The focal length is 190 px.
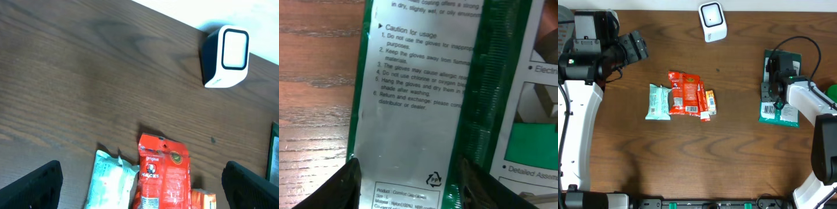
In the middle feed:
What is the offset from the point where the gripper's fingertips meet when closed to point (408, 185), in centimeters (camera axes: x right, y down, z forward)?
(0.2, 0.7, 0.1)

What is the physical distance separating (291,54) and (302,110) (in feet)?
0.10

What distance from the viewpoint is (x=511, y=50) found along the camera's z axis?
0.09 meters

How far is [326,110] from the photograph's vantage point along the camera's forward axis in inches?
3.85

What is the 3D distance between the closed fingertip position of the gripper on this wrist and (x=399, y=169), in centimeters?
0.2

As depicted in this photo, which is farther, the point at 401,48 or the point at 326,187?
the point at 401,48

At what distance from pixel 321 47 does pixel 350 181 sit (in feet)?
0.22

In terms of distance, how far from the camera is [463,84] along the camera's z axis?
0.09 m

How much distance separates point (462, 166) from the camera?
0.09 meters

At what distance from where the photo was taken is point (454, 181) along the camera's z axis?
0.10 metres

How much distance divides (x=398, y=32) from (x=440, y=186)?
79mm

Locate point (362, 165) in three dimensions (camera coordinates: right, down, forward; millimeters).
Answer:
(-29, 31, 94)

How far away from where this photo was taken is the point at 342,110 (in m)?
0.10

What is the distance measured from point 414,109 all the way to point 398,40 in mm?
34

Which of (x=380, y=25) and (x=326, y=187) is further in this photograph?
(x=380, y=25)

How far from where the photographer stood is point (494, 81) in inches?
3.58

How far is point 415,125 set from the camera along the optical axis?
0.307ft

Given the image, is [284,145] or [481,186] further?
[284,145]

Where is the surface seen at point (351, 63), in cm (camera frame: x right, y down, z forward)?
(-3.5, -2.2, 9.7)

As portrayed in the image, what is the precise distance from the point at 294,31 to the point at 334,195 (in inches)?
3.21

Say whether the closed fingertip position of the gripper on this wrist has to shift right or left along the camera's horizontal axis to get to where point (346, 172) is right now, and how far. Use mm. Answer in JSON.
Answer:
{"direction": "left", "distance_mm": 22}

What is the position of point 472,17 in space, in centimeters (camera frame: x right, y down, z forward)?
(2.5, -4.1, 9.0)

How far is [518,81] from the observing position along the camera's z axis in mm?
90

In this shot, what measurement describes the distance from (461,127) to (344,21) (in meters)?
0.08
